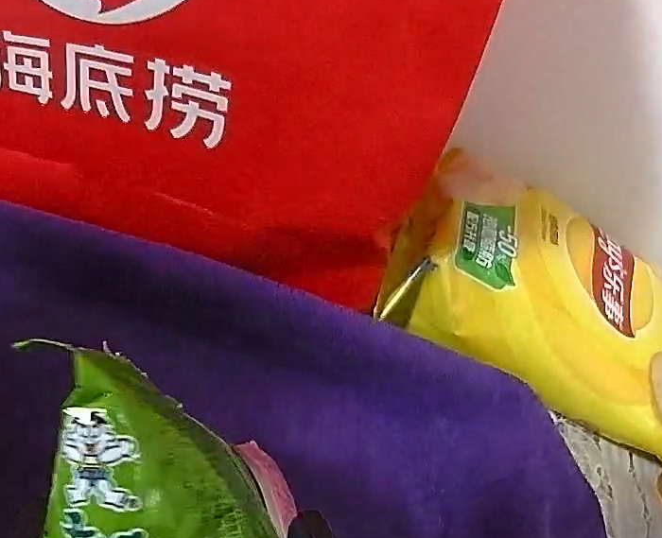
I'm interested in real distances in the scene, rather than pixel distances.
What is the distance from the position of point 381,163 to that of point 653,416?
0.171 metres

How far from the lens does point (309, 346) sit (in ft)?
0.659

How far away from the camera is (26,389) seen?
17.7cm

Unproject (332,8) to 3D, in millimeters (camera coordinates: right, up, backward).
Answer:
(4, 70, -146)

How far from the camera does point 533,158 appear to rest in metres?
0.300

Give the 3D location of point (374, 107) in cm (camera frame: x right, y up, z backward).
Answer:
(1.4, 4.6, -16.3)

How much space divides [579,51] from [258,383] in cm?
22.5

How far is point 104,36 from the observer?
0.532 ft

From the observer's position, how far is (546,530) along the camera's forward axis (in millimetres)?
171

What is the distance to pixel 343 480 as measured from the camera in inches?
7.41

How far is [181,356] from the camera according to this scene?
0.202m

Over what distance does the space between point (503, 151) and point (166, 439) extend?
0.261 metres

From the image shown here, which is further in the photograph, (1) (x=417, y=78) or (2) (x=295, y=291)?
(2) (x=295, y=291)

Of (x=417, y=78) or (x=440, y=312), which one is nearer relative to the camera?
(x=417, y=78)

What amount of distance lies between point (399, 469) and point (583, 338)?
10.0cm

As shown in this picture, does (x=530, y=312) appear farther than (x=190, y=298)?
Yes

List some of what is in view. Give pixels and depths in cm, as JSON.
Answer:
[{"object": "yellow chip bag", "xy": [564, 320], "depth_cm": 23.0}, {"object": "purple towel", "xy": [403, 433], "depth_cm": 20.2}]

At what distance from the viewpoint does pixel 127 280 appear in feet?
0.653
